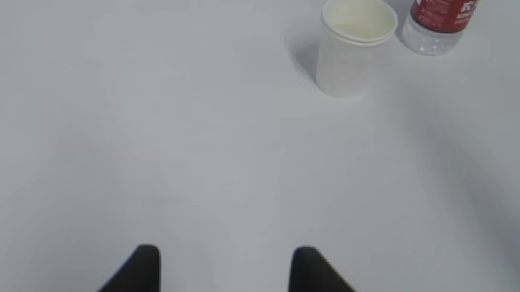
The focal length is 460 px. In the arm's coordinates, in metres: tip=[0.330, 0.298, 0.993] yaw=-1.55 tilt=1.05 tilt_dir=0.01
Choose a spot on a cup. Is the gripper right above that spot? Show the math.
Cup: pixel (351, 43)
Going straight down, the gripper lands: below the image
Error right in the image: about 0.118 m
Error up in the image: about 0.288 m
Image right, in the arm's axes = (cos(yaw), sin(yaw)) = (cos(-1.55), sin(-1.55)) = (0.021, -1.000)
Image up, in the arm's axes = (-sin(yaw), cos(yaw)) = (1.000, 0.021)
Move = error right * image right + error up * image up = 0.118 * (0.021, -1.000) + 0.288 * (1.000, 0.021) = (0.290, -0.112) m
New position = tip + move = (0.330, 0.298) + (0.290, -0.112) = (0.620, 0.186) m
Distance to move = sqrt(0.290^2 + (-0.112)^2) = 0.311 m
Lined up (within 0.02 m)? 0.311 >= 0.02, so no
